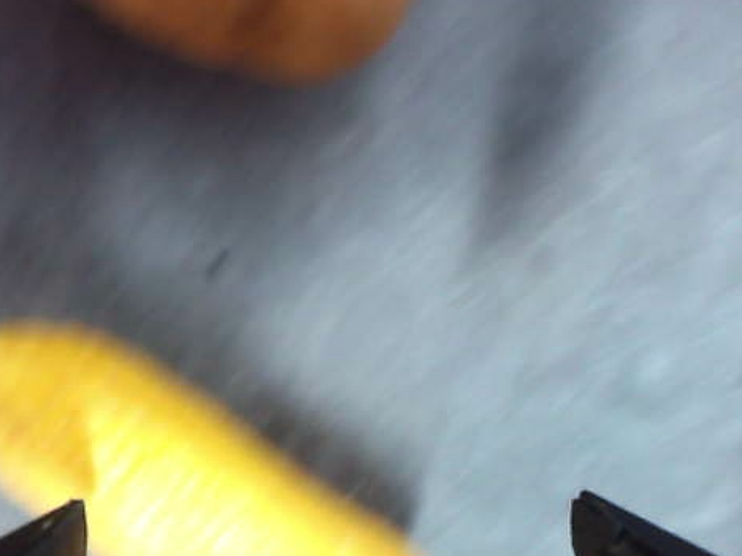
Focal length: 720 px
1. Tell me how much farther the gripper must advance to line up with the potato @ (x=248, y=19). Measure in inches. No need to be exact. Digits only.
1
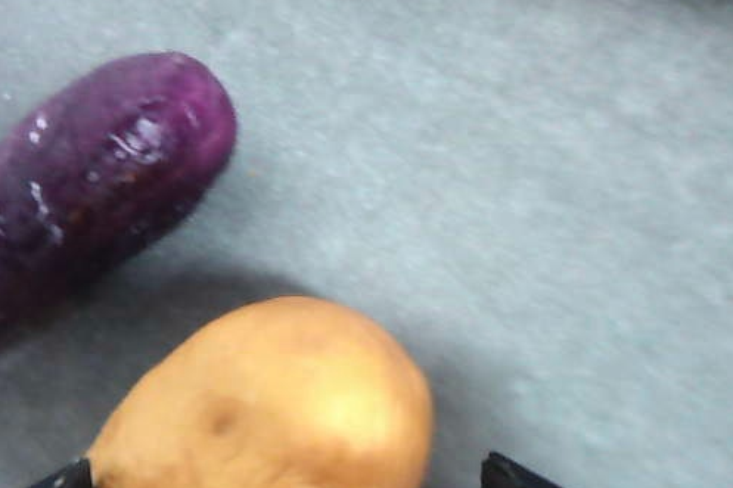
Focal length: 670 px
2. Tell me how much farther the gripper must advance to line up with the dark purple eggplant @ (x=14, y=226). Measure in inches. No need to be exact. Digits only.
2
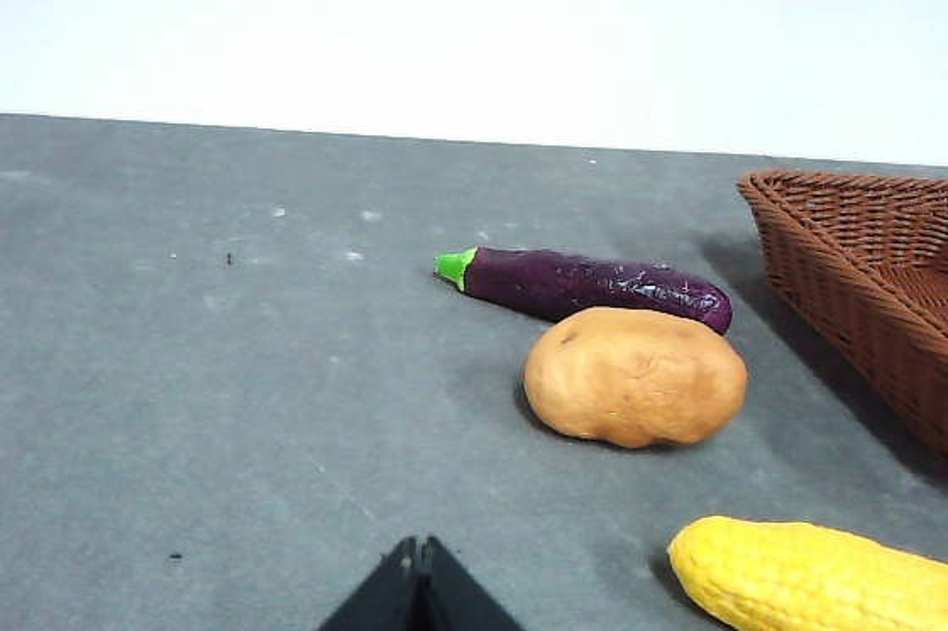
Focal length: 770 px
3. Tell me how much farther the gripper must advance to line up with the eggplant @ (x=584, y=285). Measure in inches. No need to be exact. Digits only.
12
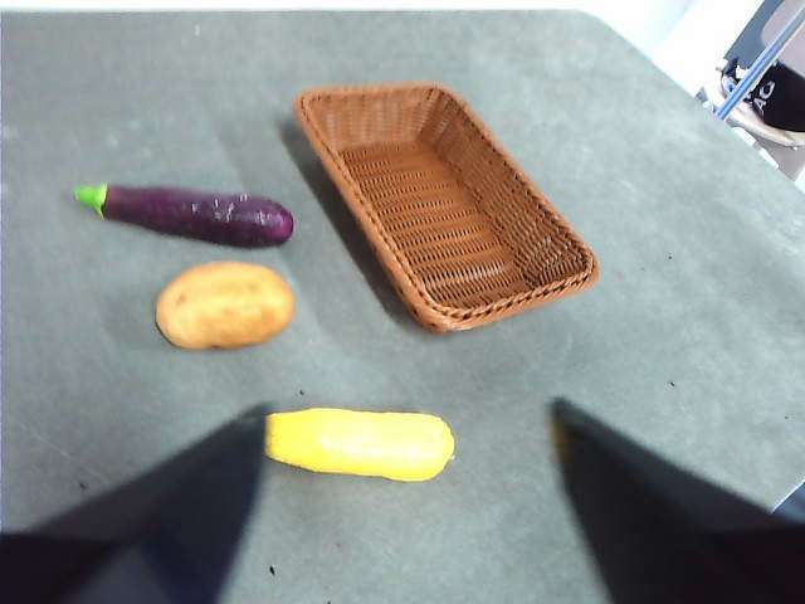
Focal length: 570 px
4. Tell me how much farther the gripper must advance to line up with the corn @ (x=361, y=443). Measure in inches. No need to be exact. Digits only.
8
